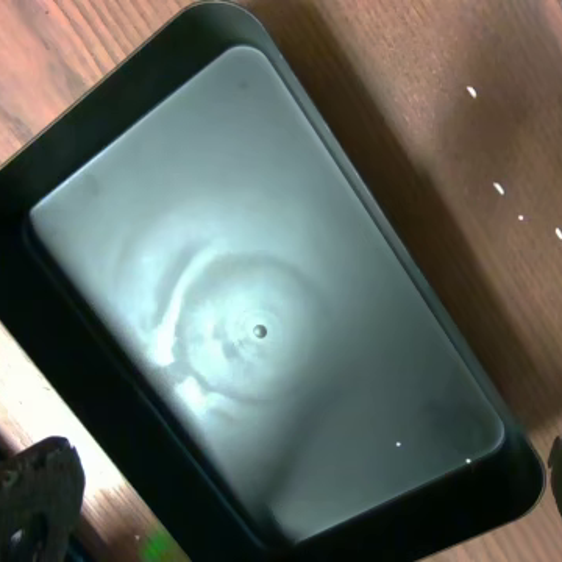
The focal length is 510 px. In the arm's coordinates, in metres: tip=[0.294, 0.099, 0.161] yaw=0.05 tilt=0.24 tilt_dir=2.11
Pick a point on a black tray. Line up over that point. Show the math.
Black tray: pixel (184, 259)
Where the gripper would land: (347, 268)
Gap right in the image ~ -0.087 m
Gap up in the image ~ 0.000 m
Image right, in the arm's axes = (cos(yaw), sin(yaw)) = (cos(0.05), sin(0.05)) = (0.999, 0.050)
Image up, in the arm's axes = (-sin(yaw), cos(yaw)) = (-0.050, 0.999)
Move = gap right * image right + gap up * image up = -0.087 * (0.999, 0.050) + 0.000 * (-0.050, 0.999) = (-0.087, -0.004) m
Target = tip + move = (0.294, 0.099) + (-0.087, -0.004) = (0.207, 0.095) m
Length of the move = sqrt((-0.087)**2 + (-0.004)**2) = 0.087 m
Already lined up (within 0.02 m)? 0.087 >= 0.02, so no
